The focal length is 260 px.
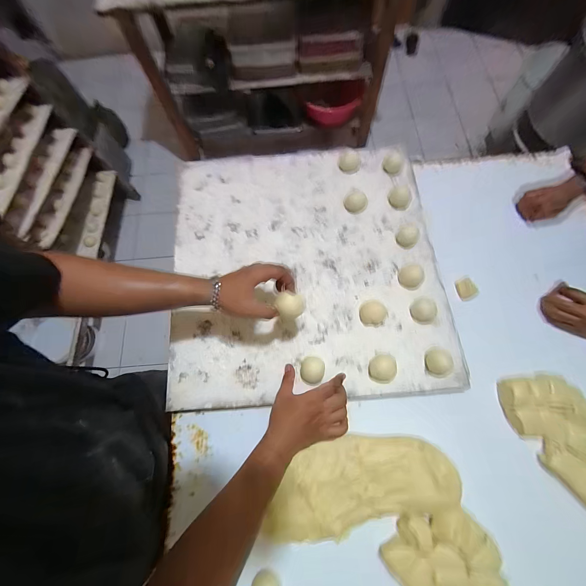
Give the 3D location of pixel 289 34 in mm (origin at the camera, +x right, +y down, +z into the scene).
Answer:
(-17, -1107, 1117)

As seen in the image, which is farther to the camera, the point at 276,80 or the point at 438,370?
the point at 276,80

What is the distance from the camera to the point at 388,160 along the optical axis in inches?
25.31

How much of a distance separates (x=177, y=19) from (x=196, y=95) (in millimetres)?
265

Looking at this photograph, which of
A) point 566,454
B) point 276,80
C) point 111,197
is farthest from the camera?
point 111,197

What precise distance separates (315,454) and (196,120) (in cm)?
165.6

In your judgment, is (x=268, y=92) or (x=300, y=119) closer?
(x=268, y=92)

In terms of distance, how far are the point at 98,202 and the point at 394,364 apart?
166.0cm

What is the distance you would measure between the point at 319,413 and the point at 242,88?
5.078 feet

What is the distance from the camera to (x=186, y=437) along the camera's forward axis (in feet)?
1.670

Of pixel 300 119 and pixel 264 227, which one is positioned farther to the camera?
pixel 300 119

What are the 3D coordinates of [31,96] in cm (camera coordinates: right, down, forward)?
(-100.6, -75.3, 100.0)

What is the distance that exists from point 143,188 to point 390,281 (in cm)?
182.2

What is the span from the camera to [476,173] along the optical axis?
0.656 meters

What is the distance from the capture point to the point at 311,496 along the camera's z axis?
445mm

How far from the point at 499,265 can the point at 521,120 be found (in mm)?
1439

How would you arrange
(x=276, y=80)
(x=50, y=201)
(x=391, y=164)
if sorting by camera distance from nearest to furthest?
(x=391, y=164), (x=50, y=201), (x=276, y=80)

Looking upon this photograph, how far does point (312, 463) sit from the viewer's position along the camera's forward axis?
45.9 cm

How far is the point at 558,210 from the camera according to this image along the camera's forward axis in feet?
1.998

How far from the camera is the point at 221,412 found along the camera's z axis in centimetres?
51.5

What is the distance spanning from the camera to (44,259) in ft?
1.049

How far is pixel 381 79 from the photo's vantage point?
4.343ft

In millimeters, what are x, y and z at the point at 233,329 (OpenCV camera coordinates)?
(-123, 75, 535)
